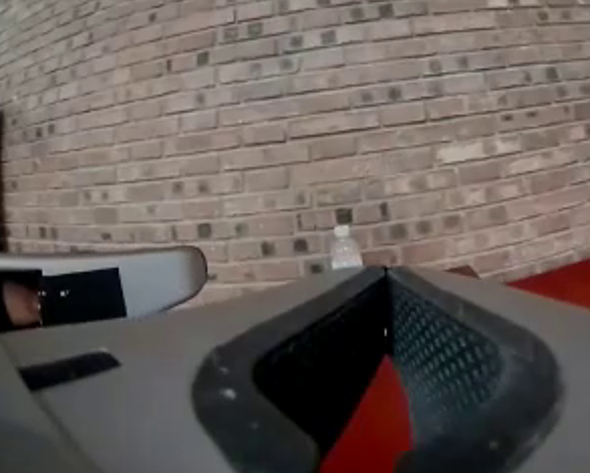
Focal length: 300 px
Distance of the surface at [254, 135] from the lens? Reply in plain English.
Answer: That's 77.4 cm.
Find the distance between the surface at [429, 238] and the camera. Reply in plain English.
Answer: About 71.9 cm from the camera.
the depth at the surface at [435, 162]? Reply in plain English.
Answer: The camera is 67.1 cm from the surface at [435, 162].
